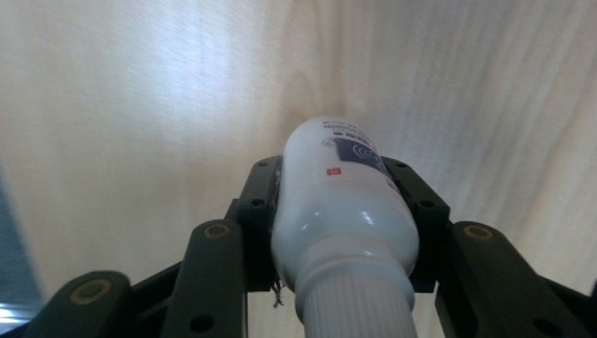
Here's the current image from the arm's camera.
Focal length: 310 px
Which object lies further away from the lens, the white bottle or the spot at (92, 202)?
The spot at (92, 202).

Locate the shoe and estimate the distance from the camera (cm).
I can't spot any shoe.

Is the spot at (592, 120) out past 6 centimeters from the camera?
Yes.

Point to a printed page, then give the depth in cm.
I can't answer that: there isn't a printed page in the photo.

